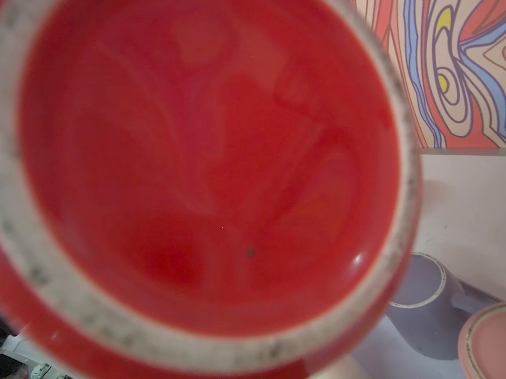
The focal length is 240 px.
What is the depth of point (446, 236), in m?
0.371
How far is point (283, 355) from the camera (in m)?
0.060
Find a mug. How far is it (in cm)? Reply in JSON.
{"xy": [429, 312], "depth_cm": 24.3}
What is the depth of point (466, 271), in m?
0.320
